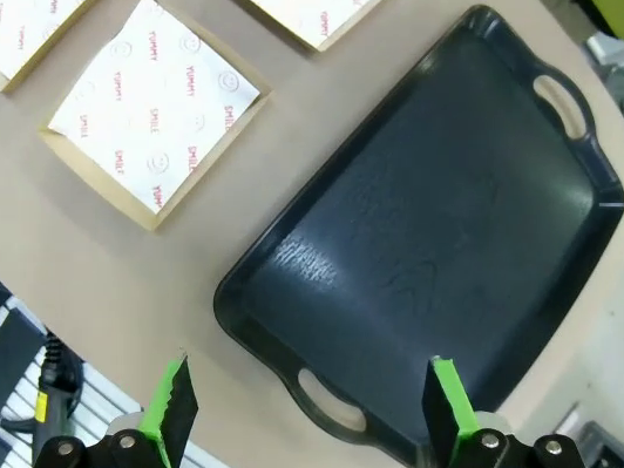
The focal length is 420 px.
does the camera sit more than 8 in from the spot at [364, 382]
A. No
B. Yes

B. Yes

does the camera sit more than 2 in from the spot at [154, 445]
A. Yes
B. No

A. Yes

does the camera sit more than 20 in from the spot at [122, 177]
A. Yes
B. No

B. No

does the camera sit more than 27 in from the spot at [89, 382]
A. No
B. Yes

A. No

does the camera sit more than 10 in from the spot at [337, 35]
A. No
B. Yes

B. Yes

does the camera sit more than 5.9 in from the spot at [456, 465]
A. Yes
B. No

B. No

